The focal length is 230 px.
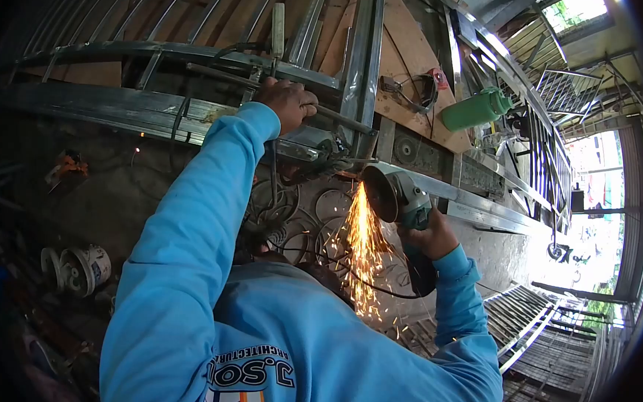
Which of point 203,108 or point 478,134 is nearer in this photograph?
point 203,108

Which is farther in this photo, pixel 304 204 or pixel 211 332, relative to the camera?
pixel 304 204

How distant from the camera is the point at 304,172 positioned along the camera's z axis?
40.5cm

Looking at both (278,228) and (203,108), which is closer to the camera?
(203,108)

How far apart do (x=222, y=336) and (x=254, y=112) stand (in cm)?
29.0

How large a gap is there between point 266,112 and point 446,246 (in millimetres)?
357

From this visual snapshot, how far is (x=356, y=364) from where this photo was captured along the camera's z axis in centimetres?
19.5

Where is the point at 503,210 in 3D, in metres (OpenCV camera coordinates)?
(0.779, 0.060, 0.748)

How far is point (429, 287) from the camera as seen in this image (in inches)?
15.08

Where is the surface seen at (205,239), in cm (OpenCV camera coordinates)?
(-12.7, 4.4, 22.4)

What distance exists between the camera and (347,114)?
16.58 inches

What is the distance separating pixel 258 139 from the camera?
0.29 meters

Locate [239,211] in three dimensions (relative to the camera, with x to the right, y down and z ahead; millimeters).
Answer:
(-108, 15, 287)

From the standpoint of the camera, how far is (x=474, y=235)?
164.4 cm

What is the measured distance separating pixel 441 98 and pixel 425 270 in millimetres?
561

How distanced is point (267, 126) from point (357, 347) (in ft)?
1.02

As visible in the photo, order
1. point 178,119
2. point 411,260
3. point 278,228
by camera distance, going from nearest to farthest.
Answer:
1. point 178,119
2. point 411,260
3. point 278,228

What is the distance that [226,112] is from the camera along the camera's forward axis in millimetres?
349

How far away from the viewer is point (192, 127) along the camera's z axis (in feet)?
1.07

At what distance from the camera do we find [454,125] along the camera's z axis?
24.13 inches

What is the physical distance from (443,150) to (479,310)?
567mm

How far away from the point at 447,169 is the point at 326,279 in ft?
1.87

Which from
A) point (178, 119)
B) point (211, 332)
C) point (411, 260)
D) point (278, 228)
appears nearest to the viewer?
point (211, 332)
